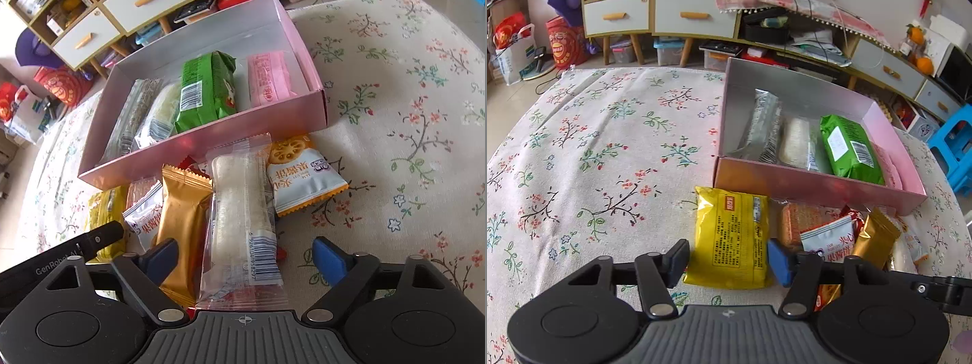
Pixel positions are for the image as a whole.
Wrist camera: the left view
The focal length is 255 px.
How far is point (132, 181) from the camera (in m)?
0.238
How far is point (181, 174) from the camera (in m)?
0.166
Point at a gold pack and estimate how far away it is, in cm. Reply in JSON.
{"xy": [184, 224], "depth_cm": 16.2}
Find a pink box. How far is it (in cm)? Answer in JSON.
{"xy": [192, 144], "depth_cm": 19.8}
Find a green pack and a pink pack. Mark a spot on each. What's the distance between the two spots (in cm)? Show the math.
Green pack: at (208, 89), depth ≈ 19.8 cm
Pink pack: at (269, 78), depth ≈ 20.6 cm
Gap in the image plane ≈ 5.3 cm
Depth gap = 20.6 - 19.8 = 0.8 cm
Total distance = √(gap in the image plane² + depth gap²) = √(5.3² + 0.8²) = 5.4 cm
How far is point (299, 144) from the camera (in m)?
0.187
